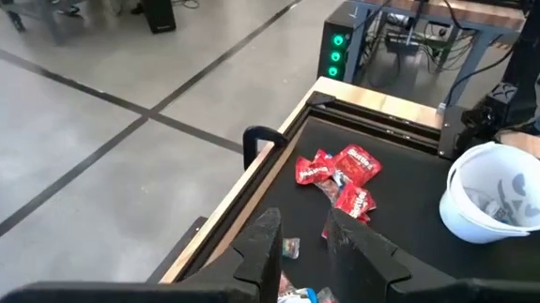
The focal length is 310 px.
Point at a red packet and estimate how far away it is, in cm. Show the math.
Pixel: (358, 165)
Opposite edges: (343, 150), (369, 179)
Span in pixels = √((369 - 343)² + (179 - 150)²) = 39 px
True span ≈ 7.9 cm
Depth = focal length · true span / span in pixels = 310 · 7.9 / 39 = 62.8 cm
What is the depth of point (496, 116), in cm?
56.0
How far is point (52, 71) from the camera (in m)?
2.516
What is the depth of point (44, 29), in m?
3.001
